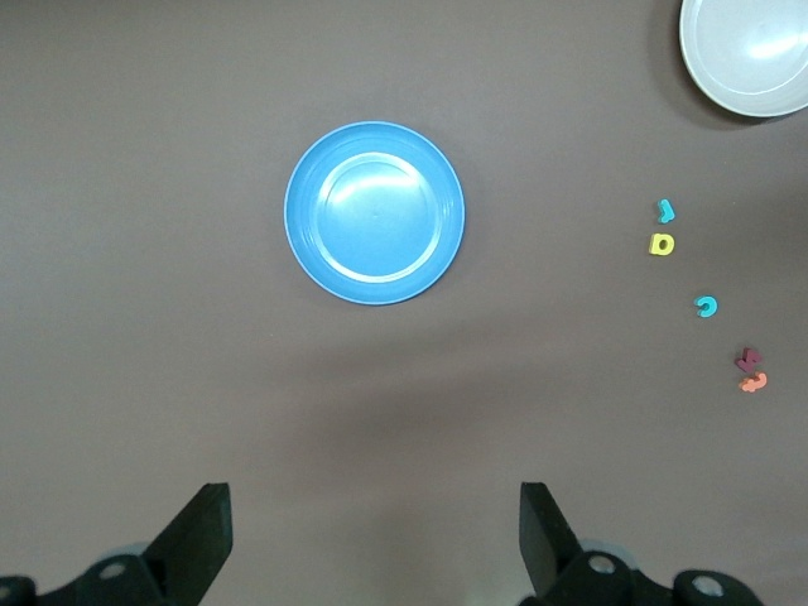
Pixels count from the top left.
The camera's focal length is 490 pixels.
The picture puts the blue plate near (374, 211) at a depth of 553 mm.
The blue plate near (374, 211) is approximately 197 mm in width.
